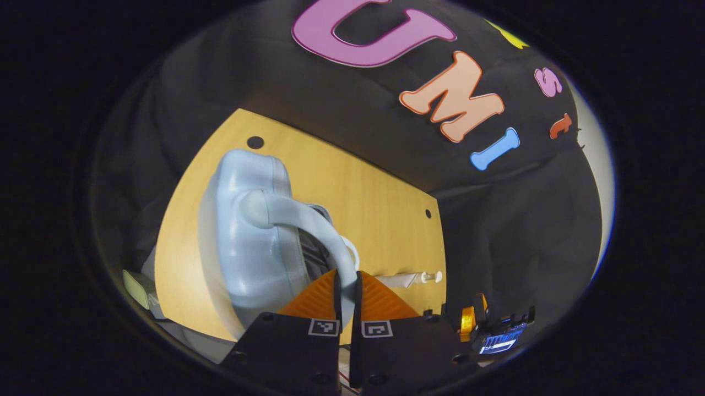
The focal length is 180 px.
Depth-wise, how much farther is point (459, 251) than point (419, 84)? Report lengths in inches.
It's 22.5 inches farther away.

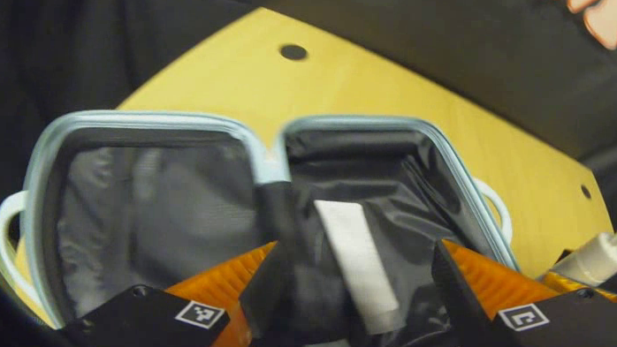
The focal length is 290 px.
Depth-wise, how much farther is point (479, 79) than point (220, 154)? Report lengths in inches.
It's 9.0 inches farther away.

